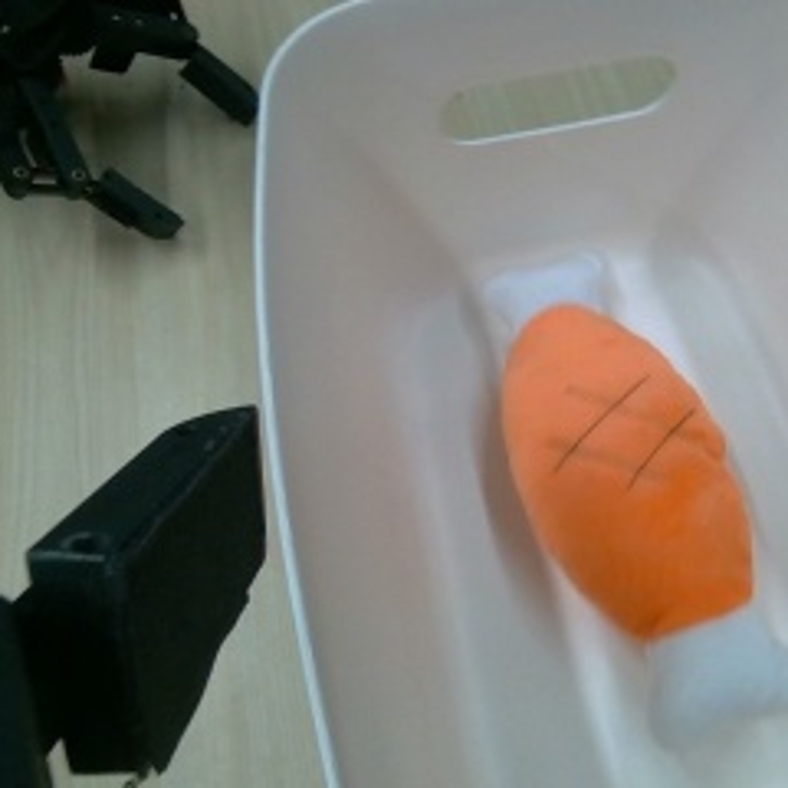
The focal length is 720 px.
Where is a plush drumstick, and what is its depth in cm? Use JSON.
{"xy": [628, 484], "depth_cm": 23.1}
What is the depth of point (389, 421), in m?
0.292
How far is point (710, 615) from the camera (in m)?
0.222
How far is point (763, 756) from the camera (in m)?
0.244
